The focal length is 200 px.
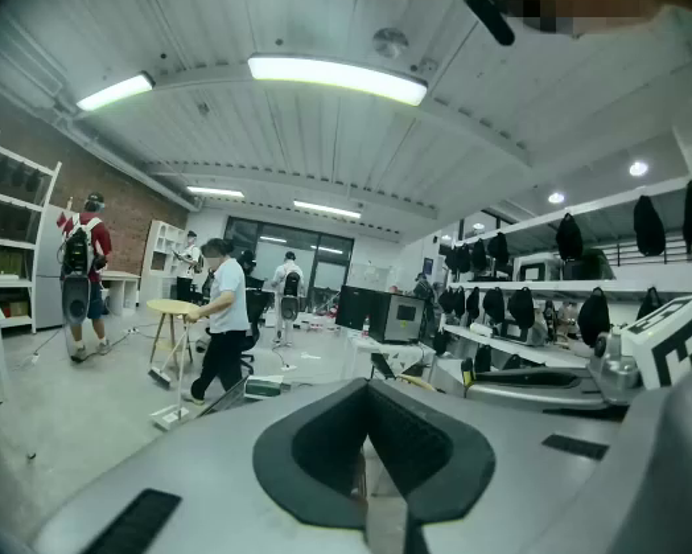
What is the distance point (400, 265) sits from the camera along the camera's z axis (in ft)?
16.89

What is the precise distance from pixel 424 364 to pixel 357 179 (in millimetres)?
2744

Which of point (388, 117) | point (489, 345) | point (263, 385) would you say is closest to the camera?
point (263, 385)

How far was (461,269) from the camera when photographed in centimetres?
168.8

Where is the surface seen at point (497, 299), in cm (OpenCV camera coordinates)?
(102.9, 14.8, 114.2)

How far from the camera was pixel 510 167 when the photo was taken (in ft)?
5.57

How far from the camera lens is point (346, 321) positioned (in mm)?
2151

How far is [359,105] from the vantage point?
1571 mm

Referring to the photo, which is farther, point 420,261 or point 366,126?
point 420,261

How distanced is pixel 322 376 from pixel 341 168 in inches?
114.74

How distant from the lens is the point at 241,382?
0.88 m

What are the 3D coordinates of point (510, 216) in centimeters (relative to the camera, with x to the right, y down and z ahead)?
(556.5, -215.0, 542.2)

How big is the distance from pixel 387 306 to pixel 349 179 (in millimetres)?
2235

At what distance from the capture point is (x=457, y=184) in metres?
2.42

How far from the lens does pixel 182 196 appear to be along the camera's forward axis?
380.3cm

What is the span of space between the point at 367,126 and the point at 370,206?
2089 mm

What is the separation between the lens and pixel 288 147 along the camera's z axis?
7.856ft

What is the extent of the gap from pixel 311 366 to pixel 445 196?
10.807ft

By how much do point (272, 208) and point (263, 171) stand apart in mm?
1983

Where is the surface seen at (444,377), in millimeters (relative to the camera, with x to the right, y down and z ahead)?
(1320, 1364, 2326)

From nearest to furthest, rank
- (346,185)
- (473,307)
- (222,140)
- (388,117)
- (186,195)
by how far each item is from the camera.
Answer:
(473,307) < (388,117) < (222,140) < (346,185) < (186,195)

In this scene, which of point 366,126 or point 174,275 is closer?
point 366,126

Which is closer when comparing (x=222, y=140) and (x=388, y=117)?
(x=388, y=117)
